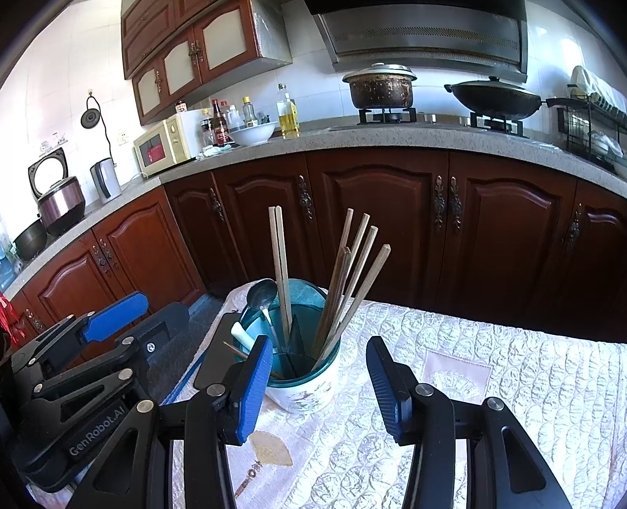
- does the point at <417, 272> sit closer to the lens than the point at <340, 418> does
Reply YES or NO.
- NO
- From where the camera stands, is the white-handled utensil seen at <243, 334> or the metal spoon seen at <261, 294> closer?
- the white-handled utensil
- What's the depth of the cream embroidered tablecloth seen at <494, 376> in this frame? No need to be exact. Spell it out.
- twenty-four centimetres
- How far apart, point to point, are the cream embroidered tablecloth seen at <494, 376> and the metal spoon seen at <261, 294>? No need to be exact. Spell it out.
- thirty-three centimetres
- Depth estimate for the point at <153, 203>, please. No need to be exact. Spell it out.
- ninety-nine centimetres
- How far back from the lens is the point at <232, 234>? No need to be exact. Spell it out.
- one hundred centimetres
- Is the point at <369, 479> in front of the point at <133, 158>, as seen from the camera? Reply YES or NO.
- YES
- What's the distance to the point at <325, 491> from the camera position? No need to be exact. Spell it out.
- eighteen centimetres
